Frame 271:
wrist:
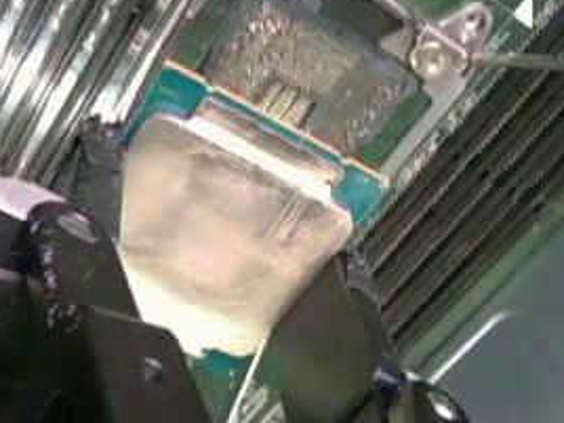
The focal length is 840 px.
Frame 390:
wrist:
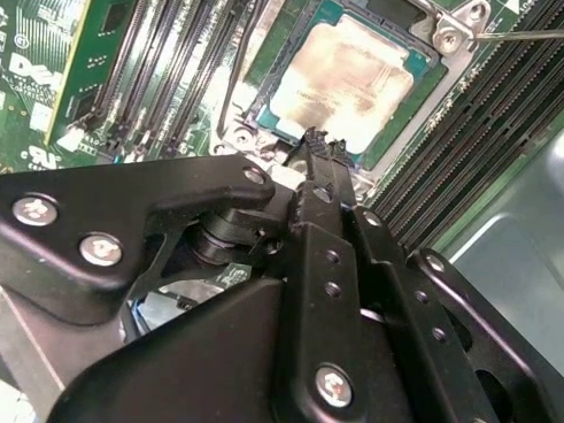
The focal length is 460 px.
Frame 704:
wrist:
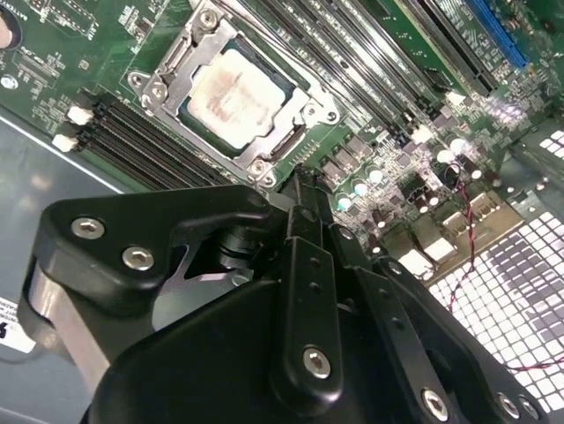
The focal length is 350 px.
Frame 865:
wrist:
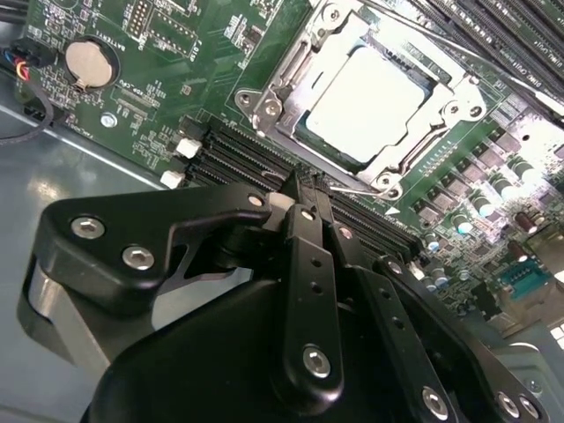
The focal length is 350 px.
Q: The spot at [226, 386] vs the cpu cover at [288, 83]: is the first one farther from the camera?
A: no
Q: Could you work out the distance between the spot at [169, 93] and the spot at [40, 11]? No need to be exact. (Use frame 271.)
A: Roughly 9 centimetres.
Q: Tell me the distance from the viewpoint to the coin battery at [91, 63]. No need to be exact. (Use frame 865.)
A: 15 centimetres or so.
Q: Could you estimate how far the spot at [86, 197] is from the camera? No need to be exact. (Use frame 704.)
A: 8 centimetres.
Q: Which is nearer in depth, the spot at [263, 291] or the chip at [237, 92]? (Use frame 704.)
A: The spot at [263, 291].
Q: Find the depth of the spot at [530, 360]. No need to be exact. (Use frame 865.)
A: Looks like 19 centimetres.
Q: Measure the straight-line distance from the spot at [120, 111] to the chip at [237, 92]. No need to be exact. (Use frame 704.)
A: Close to 7 centimetres.
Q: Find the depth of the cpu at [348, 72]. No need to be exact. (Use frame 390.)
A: It's about 16 centimetres away.
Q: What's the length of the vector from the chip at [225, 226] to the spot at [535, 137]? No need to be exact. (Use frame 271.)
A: approx 12 centimetres
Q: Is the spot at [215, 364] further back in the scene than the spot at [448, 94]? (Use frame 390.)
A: no
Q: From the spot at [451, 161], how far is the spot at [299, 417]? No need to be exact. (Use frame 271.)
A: Roughly 12 centimetres in a straight line.
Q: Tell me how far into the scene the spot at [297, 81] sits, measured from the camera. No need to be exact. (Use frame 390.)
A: 16 centimetres, roughly.
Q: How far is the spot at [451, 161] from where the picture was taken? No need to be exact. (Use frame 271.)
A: Maybe 24 centimetres.
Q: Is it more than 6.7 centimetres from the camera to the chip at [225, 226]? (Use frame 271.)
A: yes
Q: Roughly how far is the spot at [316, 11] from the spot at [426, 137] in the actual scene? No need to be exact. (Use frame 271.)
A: 5 centimetres
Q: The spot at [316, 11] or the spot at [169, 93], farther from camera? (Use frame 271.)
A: Farther: the spot at [316, 11]
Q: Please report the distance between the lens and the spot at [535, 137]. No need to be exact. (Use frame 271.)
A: Depth: 24 centimetres.
